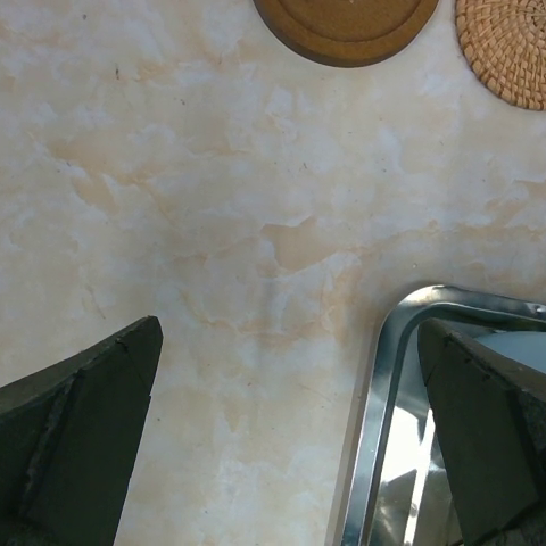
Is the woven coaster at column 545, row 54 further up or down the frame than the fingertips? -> up
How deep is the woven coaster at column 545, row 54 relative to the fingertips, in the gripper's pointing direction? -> 0.181 m
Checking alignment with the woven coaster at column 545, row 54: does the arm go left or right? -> right
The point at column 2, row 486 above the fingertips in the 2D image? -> no
